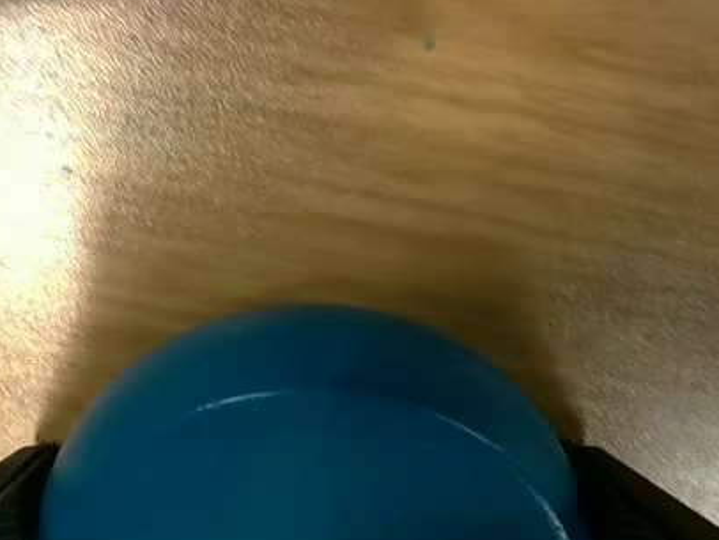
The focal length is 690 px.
1. How far would I have to move to get from the spot at [7, 131] to the spot at [351, 296] in a straight line? Measure in inches. Roughly is fine.
approximately 2 inches
2. I want to know how far the spot at [521, 20] is from the spot at [555, 211]. Measure in inches. Roughly is fine.
approximately 1 inch
3. the camera and the spot at [555, 211] less than 1.3 inches apart? Write 1 for yes and 0 for no.
0
4. What's the camera depth reading for the spot at [542, 316]? Measure in inches. Roughly is fine.
approximately 4 inches
